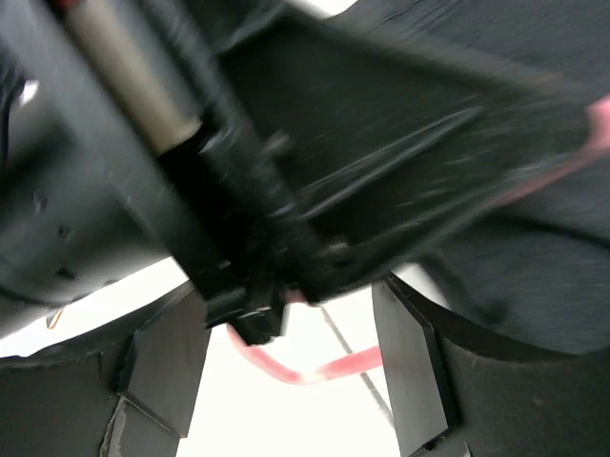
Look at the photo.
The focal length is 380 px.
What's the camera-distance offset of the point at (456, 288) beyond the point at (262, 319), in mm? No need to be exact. 138
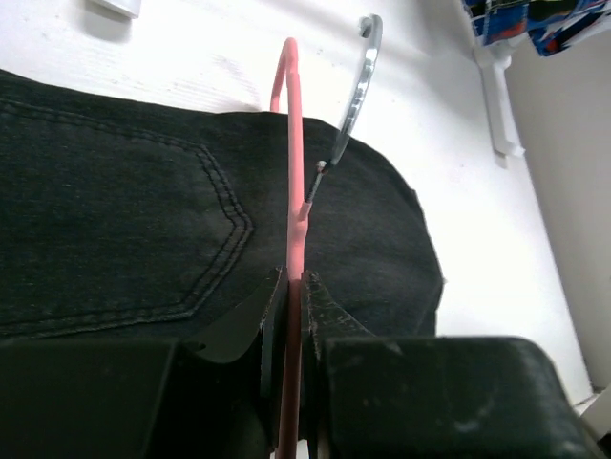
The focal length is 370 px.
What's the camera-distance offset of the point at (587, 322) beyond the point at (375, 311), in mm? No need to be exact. 298
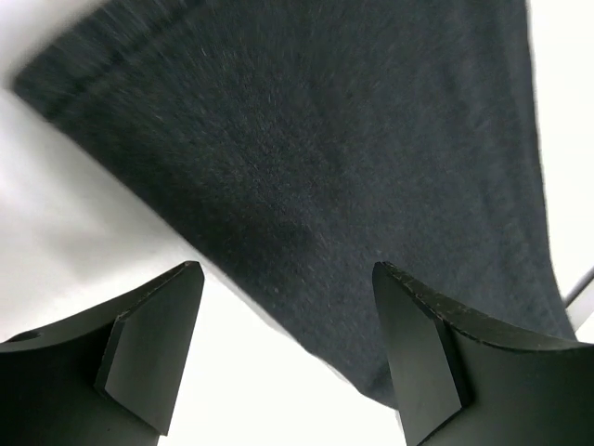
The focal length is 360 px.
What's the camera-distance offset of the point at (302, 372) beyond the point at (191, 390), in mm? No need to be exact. 31
